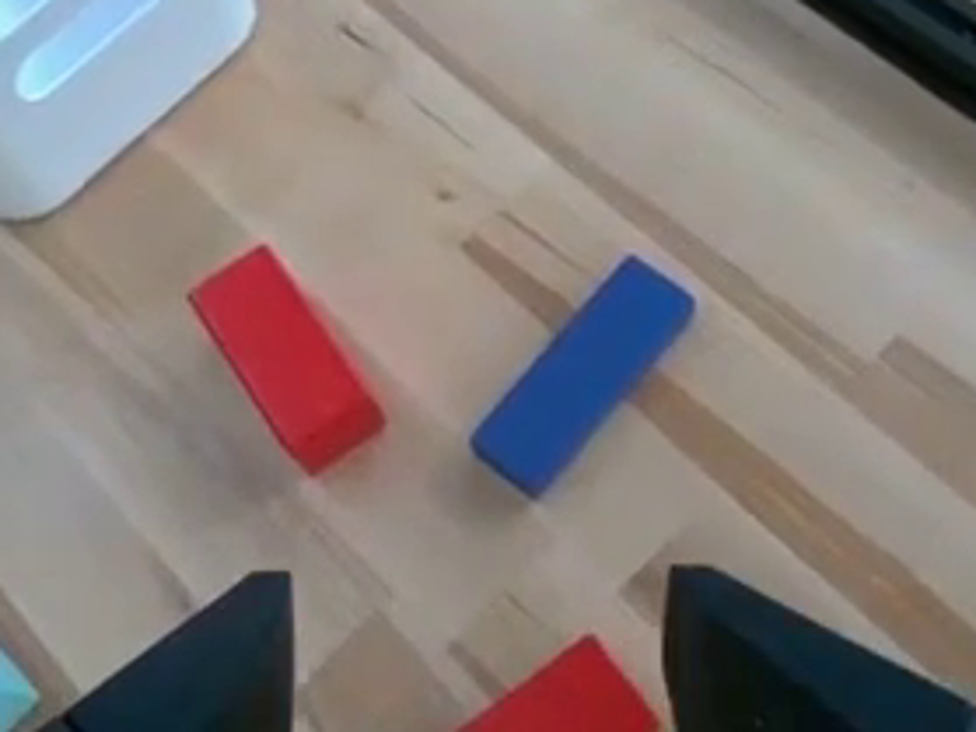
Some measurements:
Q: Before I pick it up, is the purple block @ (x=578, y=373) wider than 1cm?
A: yes
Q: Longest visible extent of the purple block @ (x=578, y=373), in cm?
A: It measures roughly 7.9cm.
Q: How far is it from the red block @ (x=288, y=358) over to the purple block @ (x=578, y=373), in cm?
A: 8.5cm or so.
